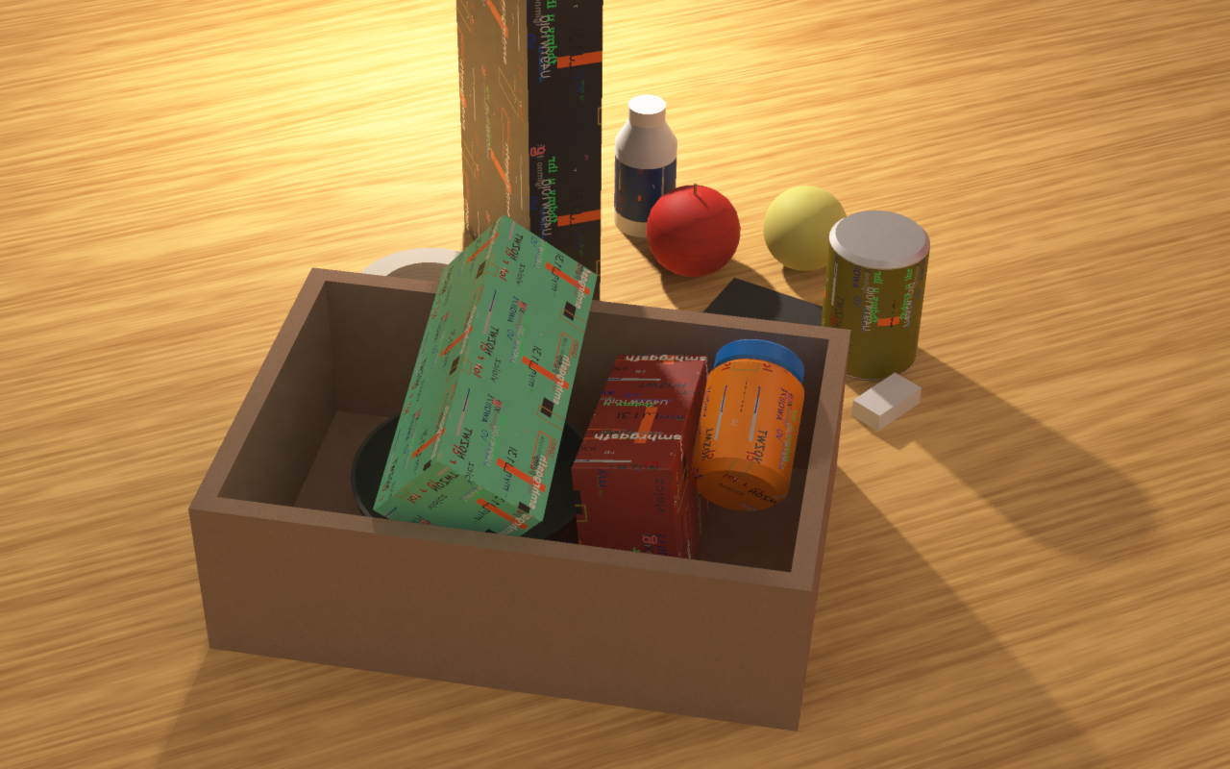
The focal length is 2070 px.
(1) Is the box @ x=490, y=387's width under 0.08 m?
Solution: No.
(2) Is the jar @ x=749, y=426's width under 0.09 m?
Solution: Yes.
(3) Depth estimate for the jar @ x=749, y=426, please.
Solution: Depth: 1.32 m.
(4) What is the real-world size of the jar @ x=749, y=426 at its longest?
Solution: 0.11 m end to end.
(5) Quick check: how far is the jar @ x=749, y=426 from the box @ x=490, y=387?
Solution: ~0.17 m
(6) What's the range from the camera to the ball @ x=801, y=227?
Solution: About 1.63 m from the camera.
